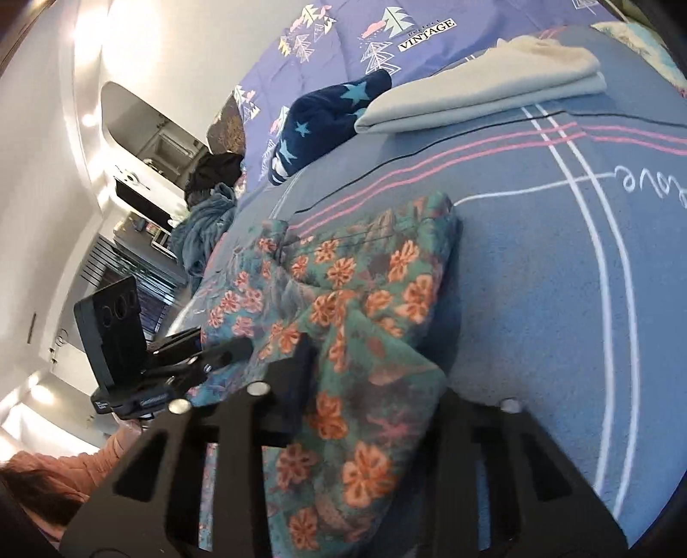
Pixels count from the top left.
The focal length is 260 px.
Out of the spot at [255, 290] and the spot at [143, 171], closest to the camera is the spot at [255, 290].
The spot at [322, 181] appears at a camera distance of 0.295 m.
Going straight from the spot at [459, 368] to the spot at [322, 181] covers 0.257 m.
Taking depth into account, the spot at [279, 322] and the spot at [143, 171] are 3.669 m apart.
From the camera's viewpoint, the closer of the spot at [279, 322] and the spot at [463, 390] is the spot at [463, 390].
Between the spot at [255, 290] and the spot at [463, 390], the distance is 0.157 m.
